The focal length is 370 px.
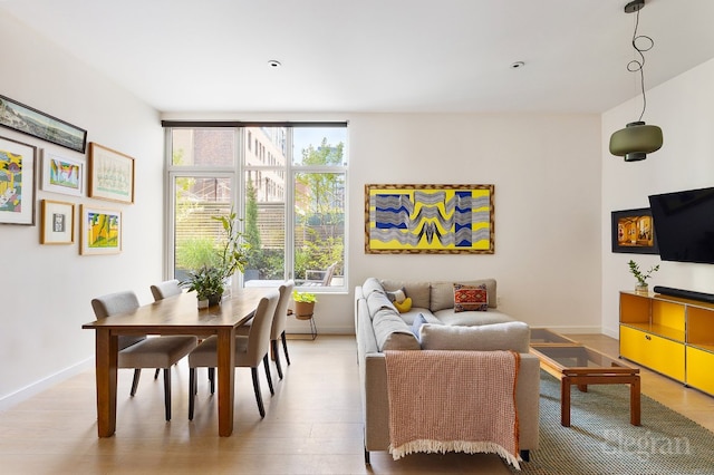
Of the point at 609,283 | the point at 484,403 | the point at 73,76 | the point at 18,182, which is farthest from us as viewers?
the point at 609,283

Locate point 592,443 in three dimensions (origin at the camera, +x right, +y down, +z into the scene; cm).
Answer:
(150, 130, 233)

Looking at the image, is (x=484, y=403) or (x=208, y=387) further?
(x=208, y=387)

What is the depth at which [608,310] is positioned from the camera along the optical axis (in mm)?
4891

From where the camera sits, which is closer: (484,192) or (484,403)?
(484,403)

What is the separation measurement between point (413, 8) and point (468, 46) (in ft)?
2.55

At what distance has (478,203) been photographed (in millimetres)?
4988

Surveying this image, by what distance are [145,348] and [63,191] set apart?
182 cm

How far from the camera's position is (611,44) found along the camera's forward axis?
10.4 ft

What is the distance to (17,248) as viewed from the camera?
2.90 metres

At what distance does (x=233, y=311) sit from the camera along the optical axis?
9.19ft

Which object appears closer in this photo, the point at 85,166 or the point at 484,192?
the point at 85,166

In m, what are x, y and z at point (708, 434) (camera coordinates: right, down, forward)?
(2.35, 1.32, 2.46)

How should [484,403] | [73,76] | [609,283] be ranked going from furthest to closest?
[609,283] → [73,76] → [484,403]

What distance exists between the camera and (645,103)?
402 cm

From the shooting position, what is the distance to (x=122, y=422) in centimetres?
260

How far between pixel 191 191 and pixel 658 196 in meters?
5.57

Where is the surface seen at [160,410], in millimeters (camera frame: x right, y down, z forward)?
(-1482, 1305, 2771)

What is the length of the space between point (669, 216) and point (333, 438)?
3.78 meters

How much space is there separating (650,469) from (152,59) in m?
4.94

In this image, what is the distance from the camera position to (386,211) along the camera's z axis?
498 centimetres

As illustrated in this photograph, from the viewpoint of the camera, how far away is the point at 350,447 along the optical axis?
2.29 metres

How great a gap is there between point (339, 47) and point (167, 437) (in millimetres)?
3294
